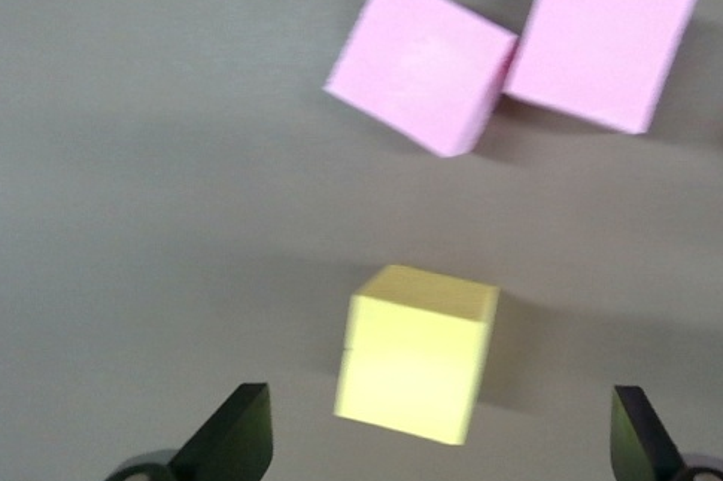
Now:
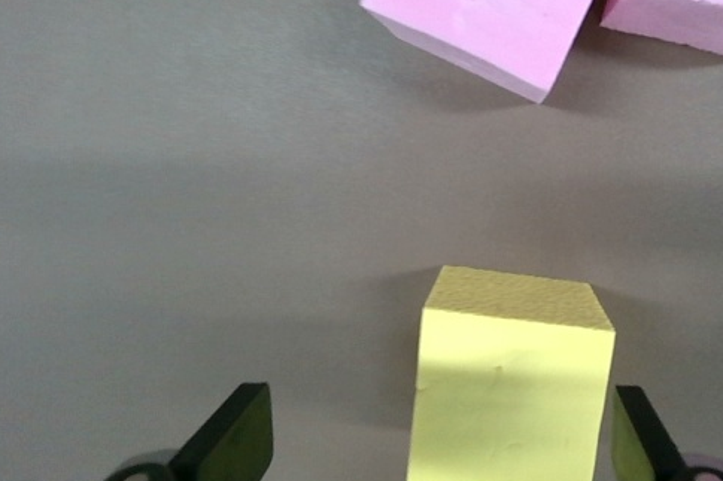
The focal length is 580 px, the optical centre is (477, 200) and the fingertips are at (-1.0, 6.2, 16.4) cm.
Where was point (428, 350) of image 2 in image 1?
[355, 323]
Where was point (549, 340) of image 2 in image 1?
[438, 325]
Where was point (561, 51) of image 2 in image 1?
[457, 130]
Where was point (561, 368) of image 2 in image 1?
[446, 345]
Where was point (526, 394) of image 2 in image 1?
[423, 360]
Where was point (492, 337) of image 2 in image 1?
[400, 319]
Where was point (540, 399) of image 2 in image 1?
[433, 364]
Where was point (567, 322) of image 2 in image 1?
[455, 314]
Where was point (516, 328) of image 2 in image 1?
[416, 314]
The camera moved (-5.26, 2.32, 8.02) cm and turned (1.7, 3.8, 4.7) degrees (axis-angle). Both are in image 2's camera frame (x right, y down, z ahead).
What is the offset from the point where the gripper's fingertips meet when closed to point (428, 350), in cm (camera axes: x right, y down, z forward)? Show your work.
In image 1: (355, 323)
Lens distortion: small
Without the rotation = (355, 323) rotated by (-1.7, -3.8, -4.7) degrees = (325, 355)
Shift in x = 325 - 428 = -103 px
Pixels from centre = 325 - 477 = -152 px
Depth = (focal length × move right - pixels from centre × move ahead) / shift = (580 × (-5.26) - (-152) × 8.02) / (-103) = (-3050.8 - (-1219.04)) / (-103) = -1831.76 / (-103) = 17.8 cm
Right of the camera = (x - centre x) × depth / focal length = (428 - 477) × 17.8 / 580 = -1.5 cm
Down from the camera = (y - centre y) × depth / focal length = (350 - 200) × 17.8 / 580 = 4.6 cm
Offset = (right, down, depth) - fingertips = (-1.5, 4.6, 17.8) - (-1.0, 6.2, 16.4) = (-0.5, -1.6, 1.4) cm
Is that point where the fingertips would close? no
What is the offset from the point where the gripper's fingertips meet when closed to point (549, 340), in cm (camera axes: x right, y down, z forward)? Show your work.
In image 1: (438, 325)
Lens distortion: small
Without the rotation = (438, 325) rotated by (-1.7, -3.8, -4.7) degrees = (410, 348)
Shift in x = 410 - 549 = -139 px
Pixels from centre = 410 - 477 = -67 px
Depth = (focal length × move right - pixels from centre × move ahead) / shift = (580 × (-5.26) - (-67) × 8.02) / (-139) = (-3050.8 - (-537.34)) / (-139) = -2513.46 / (-139) = 18.1 cm
Right of the camera = (x - centre x) × depth / focal length = (549 - 477) × 18.1 / 580 = 2.2 cm
Down from the camera = (y - centre y) × depth / focal length = (340 - 200) × 18.1 / 580 = 4.4 cm
Offset = (right, down, depth) - fingertips = (2.2, 4.4, 18.1) - (-1.0, 6.2, 16.4) = (3.2, -1.8, 1.7) cm
Is that point where the fingertips would close? no
